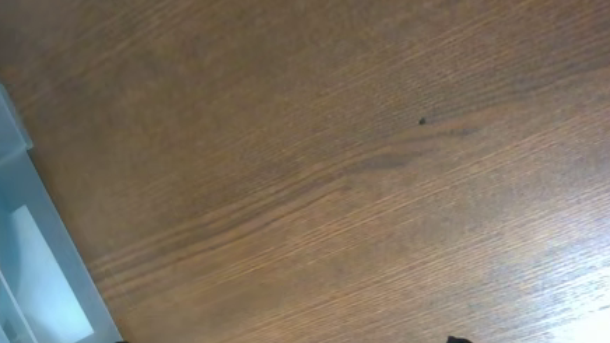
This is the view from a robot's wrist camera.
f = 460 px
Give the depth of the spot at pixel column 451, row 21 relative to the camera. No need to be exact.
Its depth is about 33cm.
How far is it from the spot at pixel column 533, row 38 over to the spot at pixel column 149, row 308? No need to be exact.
Approximately 35cm.
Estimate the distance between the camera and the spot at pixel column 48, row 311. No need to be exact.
The depth is 37cm.
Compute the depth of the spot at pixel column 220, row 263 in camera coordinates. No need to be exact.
Maybe 35cm.
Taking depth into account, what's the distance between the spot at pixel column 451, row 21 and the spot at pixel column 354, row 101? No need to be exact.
Around 9cm, point to point.
